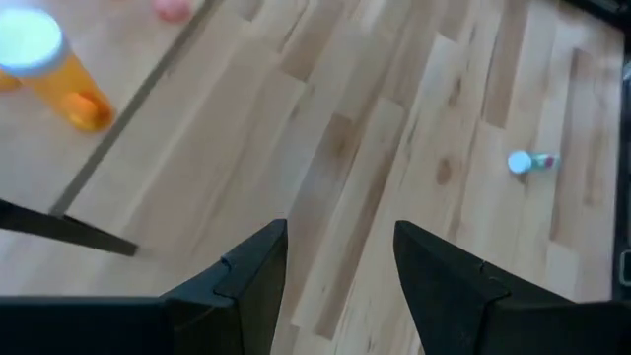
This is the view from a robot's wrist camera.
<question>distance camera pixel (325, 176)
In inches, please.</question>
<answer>14.0</answer>
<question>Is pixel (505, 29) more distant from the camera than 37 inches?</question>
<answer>No</answer>
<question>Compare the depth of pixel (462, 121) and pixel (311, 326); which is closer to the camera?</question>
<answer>pixel (311, 326)</answer>
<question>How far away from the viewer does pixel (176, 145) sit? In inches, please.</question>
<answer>13.0</answer>
